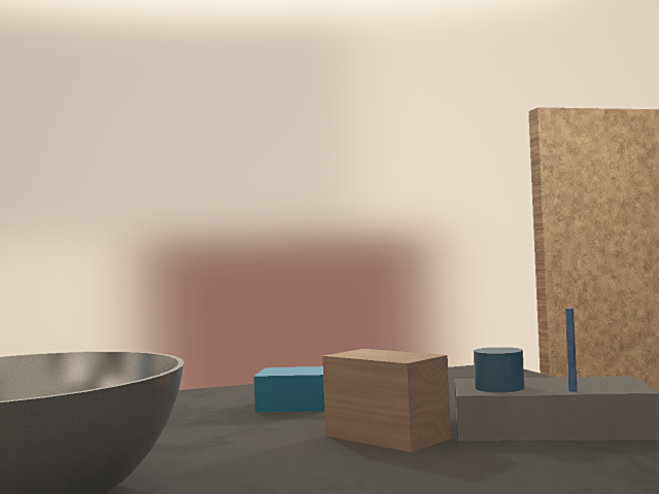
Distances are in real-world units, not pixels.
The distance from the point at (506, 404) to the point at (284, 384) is 20.1 cm.
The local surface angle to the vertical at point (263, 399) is 0 deg.
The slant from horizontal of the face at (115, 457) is 59 deg.
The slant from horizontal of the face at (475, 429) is 90 deg.
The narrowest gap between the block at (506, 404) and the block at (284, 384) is 10.9 cm.
